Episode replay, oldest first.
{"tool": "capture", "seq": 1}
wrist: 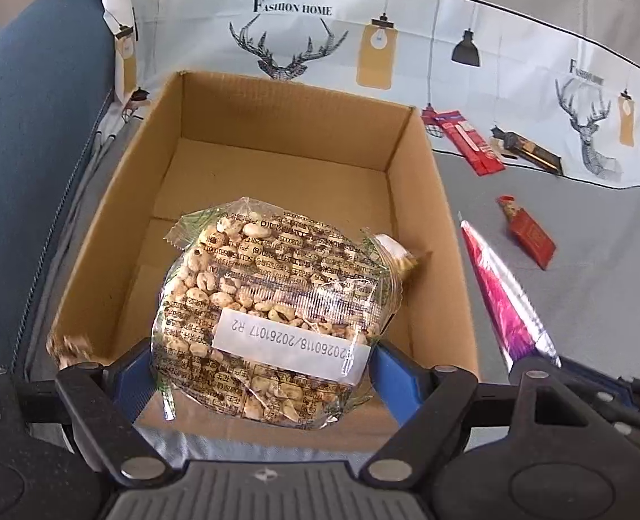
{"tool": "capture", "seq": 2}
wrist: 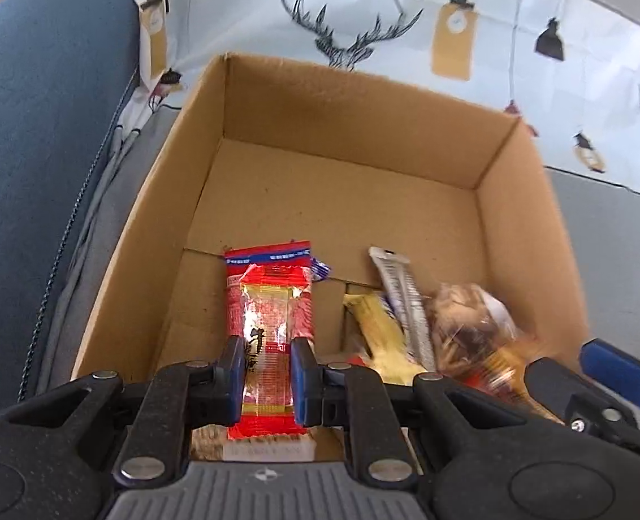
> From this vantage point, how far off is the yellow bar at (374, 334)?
26.7 cm.
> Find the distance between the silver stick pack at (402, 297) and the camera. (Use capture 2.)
30.5 cm.
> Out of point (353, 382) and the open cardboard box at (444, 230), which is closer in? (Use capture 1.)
Point (353, 382).
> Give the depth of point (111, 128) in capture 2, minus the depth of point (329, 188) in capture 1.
-11.1 cm.
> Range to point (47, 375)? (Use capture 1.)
31.0 cm.
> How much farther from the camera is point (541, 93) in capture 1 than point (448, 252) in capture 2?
30.9 cm.
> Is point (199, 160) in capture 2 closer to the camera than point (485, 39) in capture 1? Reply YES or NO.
YES.
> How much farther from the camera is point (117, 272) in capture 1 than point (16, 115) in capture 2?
8.5 cm.
